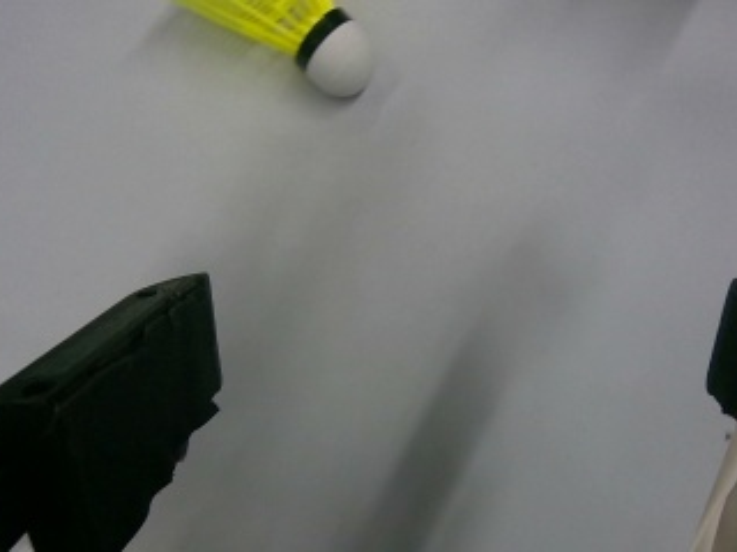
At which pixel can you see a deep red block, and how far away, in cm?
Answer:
Not found
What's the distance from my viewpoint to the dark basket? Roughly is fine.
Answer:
No dark basket in this image
